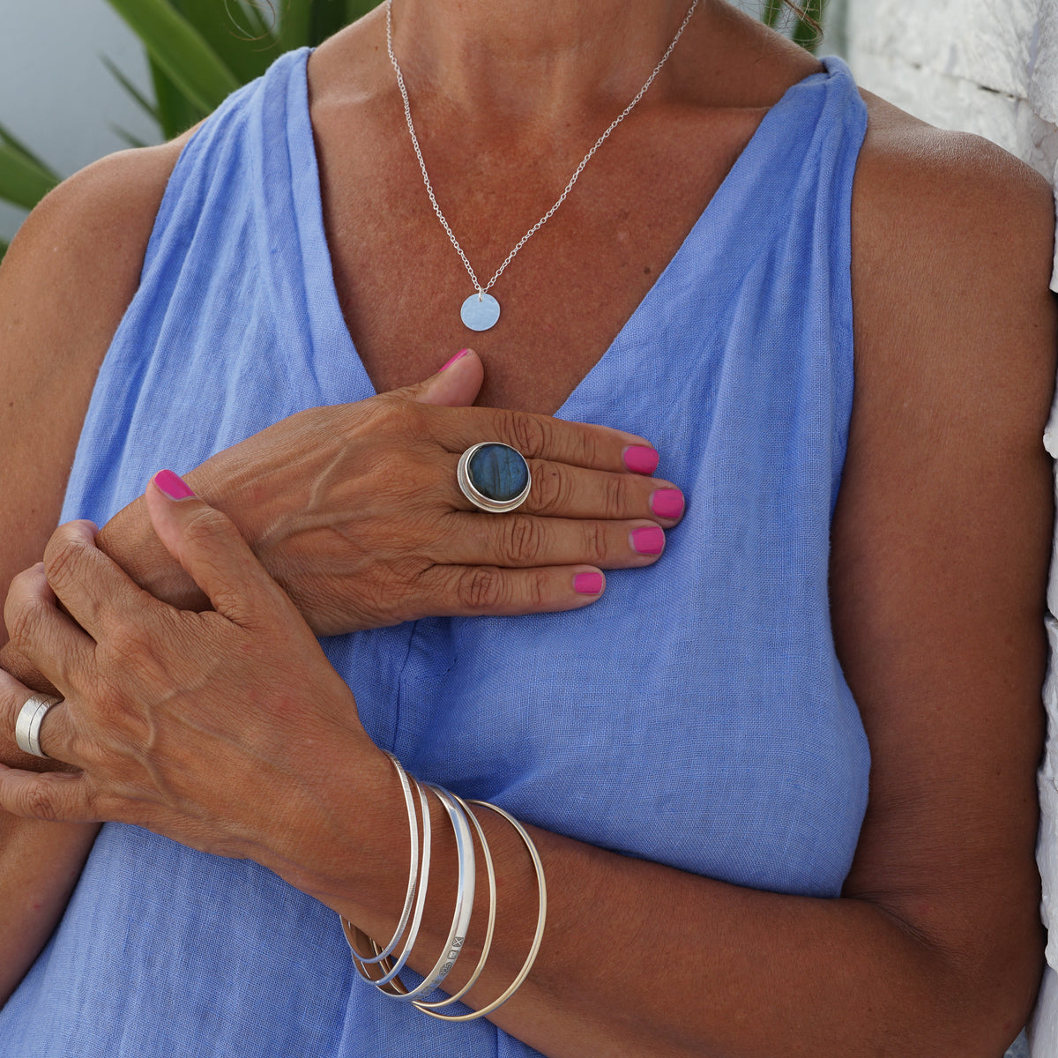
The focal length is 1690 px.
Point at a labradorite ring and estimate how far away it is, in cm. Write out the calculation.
Location: (494, 476)
Opposite edges: (462, 454), (525, 499)
Size in the image = √((525 − 462)² + (499 − 454)²) = 77 px
Physical size ≈ 2.3 cm
Distance = focal length × physical size ÷ size in the image = 1690 × 2.3 ÷ 77 = 50.5 cm
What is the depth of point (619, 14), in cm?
58.7
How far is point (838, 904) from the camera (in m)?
0.494
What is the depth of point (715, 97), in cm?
60.1
